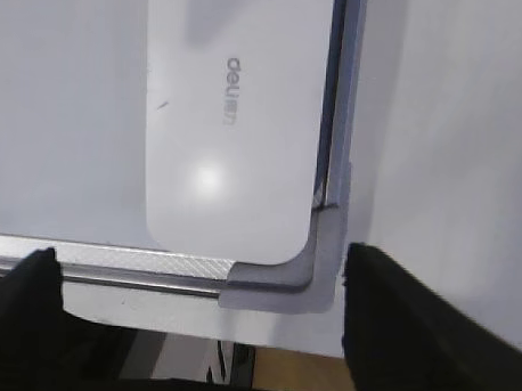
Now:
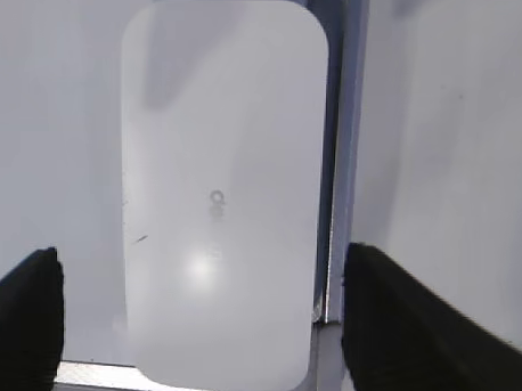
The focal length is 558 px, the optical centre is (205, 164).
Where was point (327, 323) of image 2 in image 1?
[327, 206]
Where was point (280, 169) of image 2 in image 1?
[292, 41]
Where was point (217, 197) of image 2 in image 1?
[233, 64]
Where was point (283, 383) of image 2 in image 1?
[284, 254]
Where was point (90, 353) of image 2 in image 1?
[107, 236]
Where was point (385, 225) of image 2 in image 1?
[386, 121]
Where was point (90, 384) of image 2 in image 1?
[105, 266]
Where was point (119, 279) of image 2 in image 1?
[136, 168]
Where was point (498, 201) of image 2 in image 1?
[491, 98]
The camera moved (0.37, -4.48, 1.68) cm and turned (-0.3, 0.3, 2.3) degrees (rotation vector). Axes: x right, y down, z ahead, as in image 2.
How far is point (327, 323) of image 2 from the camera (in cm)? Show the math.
In image 1: (327, 206)
Lens distortion: small
Corrected for the turn = (327, 206) rotated by (0.3, -0.3, -2.3) degrees = (325, 198)
Disparity in y = 198 - 323 = -125 px
Pixels from centre = 198 - 164 = 34 px
Depth = (focal length * move down - pixels from centre * move ahead) / disparity = (558 * (-4.48) - 34 * 1.68) / (-125) = (-2499.84 - 57.12) / (-125) = -2556.96 / (-125) = 20.5 cm
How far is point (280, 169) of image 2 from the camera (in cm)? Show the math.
In image 1: (292, 41)
Lens distortion: small
Corrected for the turn = (292, 41) rotated by (0.3, -0.3, -2.3) degrees = (284, 35)
Disparity in y = 35 - 169 = -134 px
Pixels from centre = 35 - 164 = -129 px
Depth = (focal length * move down - pixels from centre * move ahead) / disparity = (558 * (-4.48) - (-129) * 1.68) / (-134) = (-2499.84 - (-216.72)) / (-134) = -2283.12 / (-134) = 17.0 cm
